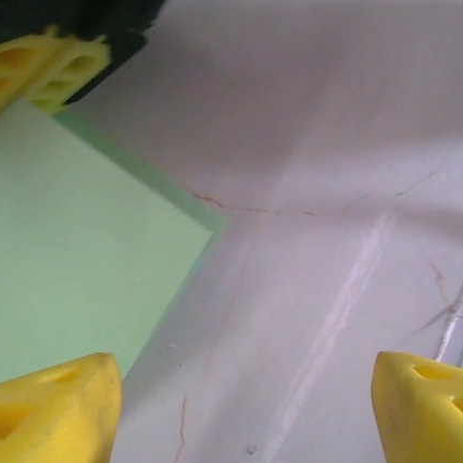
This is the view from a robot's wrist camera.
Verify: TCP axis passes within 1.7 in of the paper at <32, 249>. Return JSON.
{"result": false}
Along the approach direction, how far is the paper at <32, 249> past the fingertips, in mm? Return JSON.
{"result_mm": 49}
